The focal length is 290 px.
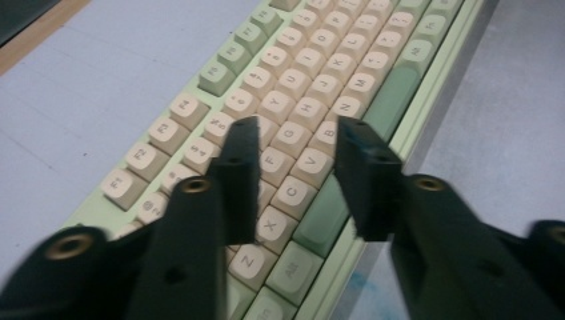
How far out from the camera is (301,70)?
0.18 m

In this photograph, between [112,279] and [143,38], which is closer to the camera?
[112,279]

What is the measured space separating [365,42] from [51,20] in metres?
0.37

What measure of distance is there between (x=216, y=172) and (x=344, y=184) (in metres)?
0.04

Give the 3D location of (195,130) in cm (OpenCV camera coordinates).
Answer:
(-5.1, -1.8, 17.1)

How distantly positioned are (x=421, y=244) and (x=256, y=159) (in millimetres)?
48

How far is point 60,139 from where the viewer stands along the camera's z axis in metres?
0.23

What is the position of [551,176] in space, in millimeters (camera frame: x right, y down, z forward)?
(141, 9, 150)

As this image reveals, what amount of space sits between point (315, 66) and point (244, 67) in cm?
4.6

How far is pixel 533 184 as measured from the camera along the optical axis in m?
0.15

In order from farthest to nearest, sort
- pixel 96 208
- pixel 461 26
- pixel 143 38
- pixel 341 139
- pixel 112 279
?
pixel 143 38, pixel 461 26, pixel 96 208, pixel 341 139, pixel 112 279

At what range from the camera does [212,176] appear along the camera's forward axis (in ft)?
0.27

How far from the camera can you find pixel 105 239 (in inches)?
2.42

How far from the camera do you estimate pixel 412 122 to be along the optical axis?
157 millimetres

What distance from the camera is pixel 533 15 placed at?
0.20 metres

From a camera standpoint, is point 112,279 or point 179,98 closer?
point 112,279

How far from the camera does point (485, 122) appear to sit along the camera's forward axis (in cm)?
17.1

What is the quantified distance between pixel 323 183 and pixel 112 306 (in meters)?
0.10

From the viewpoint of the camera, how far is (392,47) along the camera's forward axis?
6.77 inches

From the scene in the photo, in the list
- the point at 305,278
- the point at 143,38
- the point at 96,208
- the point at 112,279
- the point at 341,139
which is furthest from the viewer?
the point at 143,38

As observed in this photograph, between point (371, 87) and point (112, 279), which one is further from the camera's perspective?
point (371, 87)

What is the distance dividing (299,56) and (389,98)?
0.06 m

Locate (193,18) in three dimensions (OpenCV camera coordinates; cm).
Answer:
(-8.5, -13.7, 27.7)
